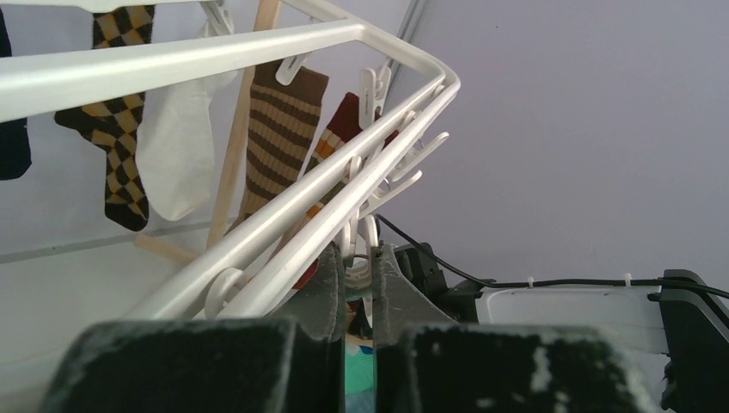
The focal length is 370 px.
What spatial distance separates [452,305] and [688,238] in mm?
412

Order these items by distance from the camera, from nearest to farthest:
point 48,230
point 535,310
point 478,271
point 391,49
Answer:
point 391,49 < point 535,310 < point 48,230 < point 478,271

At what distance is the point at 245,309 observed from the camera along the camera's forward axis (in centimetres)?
9.2

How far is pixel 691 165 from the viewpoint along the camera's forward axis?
0.548 m

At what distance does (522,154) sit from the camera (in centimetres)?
70.4

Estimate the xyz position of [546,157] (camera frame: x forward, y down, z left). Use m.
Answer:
(0.676, -0.092, -0.331)

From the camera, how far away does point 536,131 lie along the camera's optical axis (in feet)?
2.231

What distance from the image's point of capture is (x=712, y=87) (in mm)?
525

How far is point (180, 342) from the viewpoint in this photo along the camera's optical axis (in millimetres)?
34

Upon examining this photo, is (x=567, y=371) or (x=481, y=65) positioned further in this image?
(x=481, y=65)

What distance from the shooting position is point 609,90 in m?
0.600

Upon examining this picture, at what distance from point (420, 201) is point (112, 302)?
2.049 ft

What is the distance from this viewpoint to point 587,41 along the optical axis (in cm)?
61.3

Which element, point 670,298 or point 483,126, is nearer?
point 670,298

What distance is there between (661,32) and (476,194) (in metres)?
0.389

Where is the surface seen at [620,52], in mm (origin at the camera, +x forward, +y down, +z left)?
(586, -250, -407)

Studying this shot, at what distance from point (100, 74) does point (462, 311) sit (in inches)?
16.11
